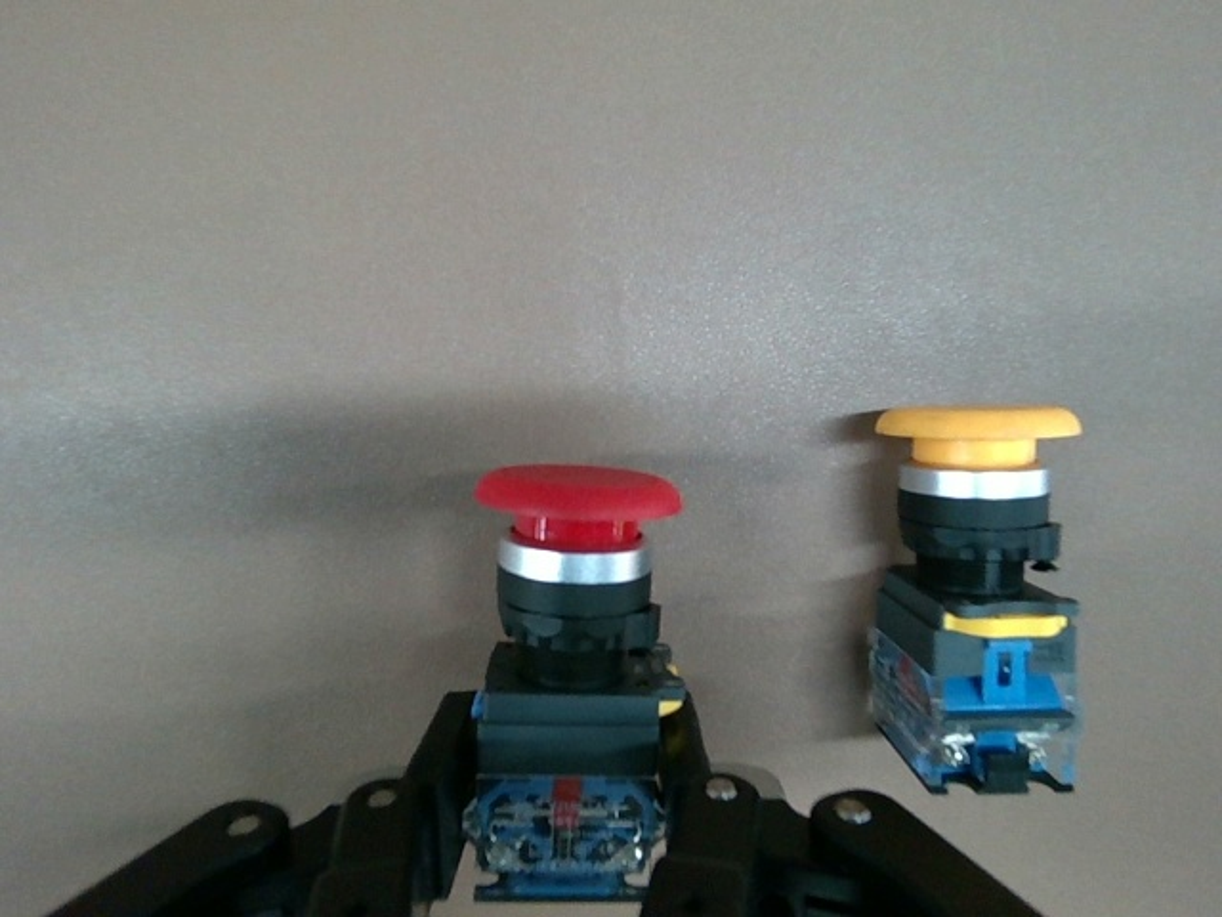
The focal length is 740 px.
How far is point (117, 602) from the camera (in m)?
0.168
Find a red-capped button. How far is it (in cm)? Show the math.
Pixel: (569, 507)
Opposite edges: (495, 508), (680, 508)
Apparent size = 680 - 495 = 185 px
Real size ≈ 3.4 cm
Depth = focal length * real size / apparent size = 740 * 3.4 / 185 = 13.6 cm
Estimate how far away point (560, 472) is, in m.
0.144
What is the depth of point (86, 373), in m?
0.163
